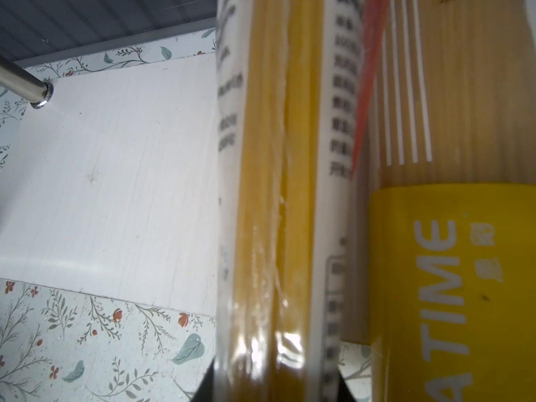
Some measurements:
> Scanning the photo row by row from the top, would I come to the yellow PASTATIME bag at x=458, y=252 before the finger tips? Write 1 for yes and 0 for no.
1.
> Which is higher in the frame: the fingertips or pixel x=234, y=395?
The fingertips.
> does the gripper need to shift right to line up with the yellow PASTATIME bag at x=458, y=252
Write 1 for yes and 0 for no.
1
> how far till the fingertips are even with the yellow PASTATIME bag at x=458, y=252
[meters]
0.015 m.
